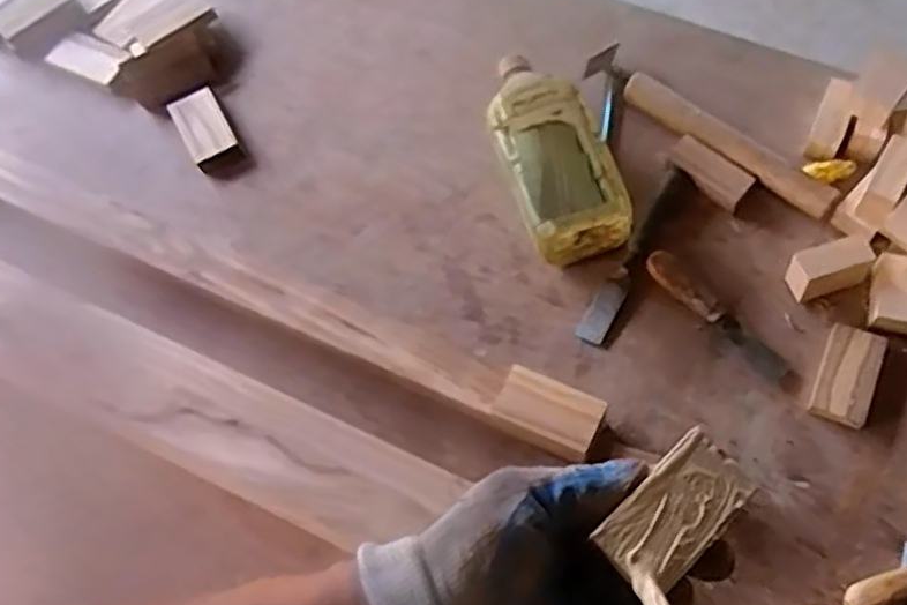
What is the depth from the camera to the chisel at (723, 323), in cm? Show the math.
Opposite edges: (650, 254), (790, 385)
Physical size across the line of sight ≈ 16.9 cm
Apparent size = √((790 − 650)² + (385 − 254)²) = 192 px
Focal length ≈ 790 px
Depth = focal length × physical size / apparent size = 790 × 16.9 / 192 = 69.5 cm
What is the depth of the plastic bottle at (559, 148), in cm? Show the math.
Opposite edges: (514, 55), (596, 256)
Physical size across the line of sight ≈ 20.0 cm
Apparent size = √((596 − 514)² + (256 − 55)²) = 217 px
Depth = focal length × physical size / apparent size = 790 × 20.0 / 217 = 72.8 cm
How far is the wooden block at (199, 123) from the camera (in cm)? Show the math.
Opposite edges: (191, 93), (225, 157)
Physical size across the line of sight ≈ 7.4 cm
Apparent size = √((225 − 191)² + (157 − 93)²) = 72 px
Depth = focal length × physical size / apparent size = 790 × 7.4 / 72 = 81.2 cm
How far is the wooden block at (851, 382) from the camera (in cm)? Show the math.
Opposite edges: (861, 329), (831, 421)
Physical size across the line of sight ≈ 8.3 cm
Apparent size = √((861 − 831)² + (421 − 329)²) = 97 px
Depth = focal length × physical size / apparent size = 790 × 8.3 / 97 = 67.6 cm
